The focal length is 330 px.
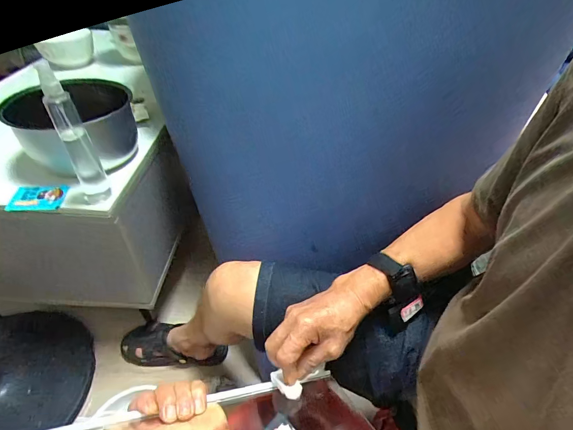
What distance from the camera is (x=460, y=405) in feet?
0.91

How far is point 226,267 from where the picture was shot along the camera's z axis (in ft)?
1.65

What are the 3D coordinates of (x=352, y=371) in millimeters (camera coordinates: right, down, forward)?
(94, 223, 463)

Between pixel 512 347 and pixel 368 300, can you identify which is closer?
pixel 512 347

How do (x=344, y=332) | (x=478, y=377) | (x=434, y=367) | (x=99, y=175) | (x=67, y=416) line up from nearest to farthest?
(x=478, y=377) < (x=434, y=367) < (x=344, y=332) < (x=99, y=175) < (x=67, y=416)

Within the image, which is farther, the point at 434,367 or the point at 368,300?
the point at 368,300

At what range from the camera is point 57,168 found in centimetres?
58.1

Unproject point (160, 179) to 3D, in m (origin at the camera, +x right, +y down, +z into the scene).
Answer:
(-0.240, -0.067, 0.645)

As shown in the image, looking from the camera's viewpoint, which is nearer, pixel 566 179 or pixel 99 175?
pixel 566 179

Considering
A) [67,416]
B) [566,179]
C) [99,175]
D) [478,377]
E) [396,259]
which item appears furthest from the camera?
[67,416]

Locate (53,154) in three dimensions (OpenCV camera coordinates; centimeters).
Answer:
(-38.0, -9.8, 55.8)

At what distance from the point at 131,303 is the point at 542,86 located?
2.867 feet

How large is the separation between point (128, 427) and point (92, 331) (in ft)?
2.14

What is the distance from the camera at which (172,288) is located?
928 mm

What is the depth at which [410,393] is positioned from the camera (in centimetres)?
43.9

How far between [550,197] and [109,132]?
65.4 centimetres

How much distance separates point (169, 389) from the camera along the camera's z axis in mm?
367

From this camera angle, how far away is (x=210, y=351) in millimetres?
801

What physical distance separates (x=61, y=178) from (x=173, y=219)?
8.55 inches

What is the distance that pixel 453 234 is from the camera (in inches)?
16.24

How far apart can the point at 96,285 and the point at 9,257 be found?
0.16m

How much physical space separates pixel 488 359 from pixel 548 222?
4.43 inches

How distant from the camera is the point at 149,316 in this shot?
866 mm
